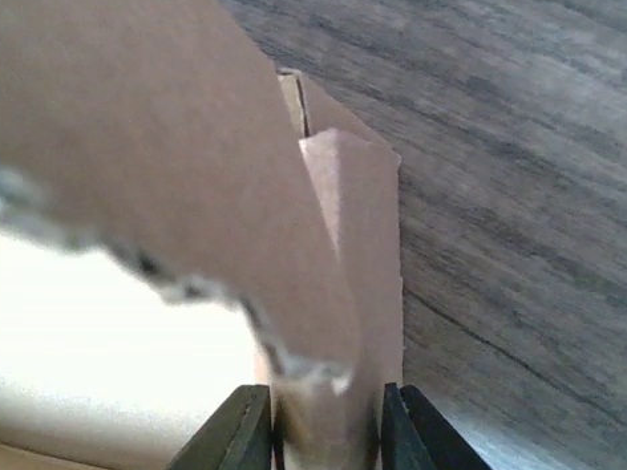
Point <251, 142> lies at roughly 7.3 cm from the camera.
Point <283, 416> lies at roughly 8.7 cm from the camera.
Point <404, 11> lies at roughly 11.4 cm from the camera.
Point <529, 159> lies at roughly 10.6 cm from the camera.
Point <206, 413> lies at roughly 14.4 cm from the camera.
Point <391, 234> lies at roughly 10.8 cm from the camera.
